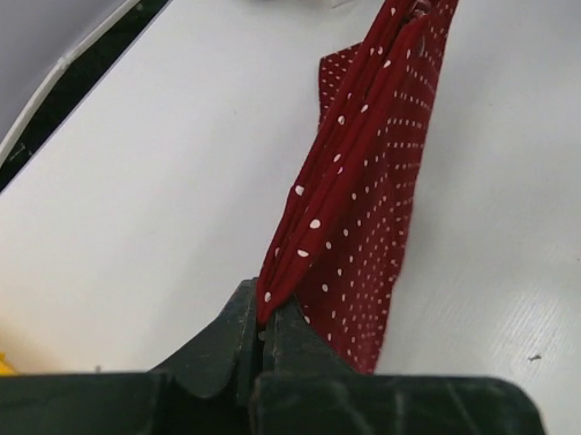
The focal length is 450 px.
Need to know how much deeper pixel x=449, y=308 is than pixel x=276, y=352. 377 millimetres.
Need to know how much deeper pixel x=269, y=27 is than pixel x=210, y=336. 528 millimetres.
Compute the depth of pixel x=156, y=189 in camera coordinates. 551 millimetres.
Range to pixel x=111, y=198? 553 millimetres.
